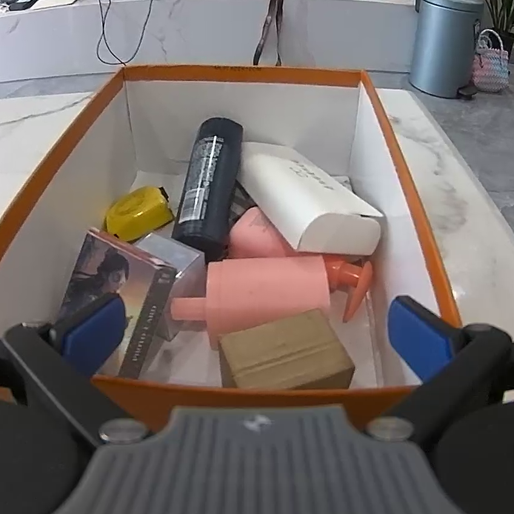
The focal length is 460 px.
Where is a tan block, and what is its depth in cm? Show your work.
Position in the image: (286, 357)
Edge pixels: (219, 352), (345, 349)
Span in the image = √((345 - 219)² + (352 - 349)²) = 126 px
Actual span ≈ 6.1 cm
Depth = focal length · actual span / span in the image = 460 · 6.1 / 126 = 22.3 cm
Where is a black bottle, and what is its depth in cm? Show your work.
Position in the image: (207, 186)
Edge pixels: (183, 185), (235, 193)
Span in the image = √((235 - 183)² + (193 - 185)²) = 53 px
Actual span ≈ 3.9 cm
Depth = focal length · actual span / span in the image = 460 · 3.9 / 53 = 33.8 cm
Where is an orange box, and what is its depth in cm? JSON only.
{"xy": [410, 202], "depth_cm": 22.7}
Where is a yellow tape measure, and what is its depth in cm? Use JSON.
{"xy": [135, 211], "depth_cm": 33.9}
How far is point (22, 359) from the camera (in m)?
0.078
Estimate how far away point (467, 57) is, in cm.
151.0
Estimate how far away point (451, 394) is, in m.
0.070
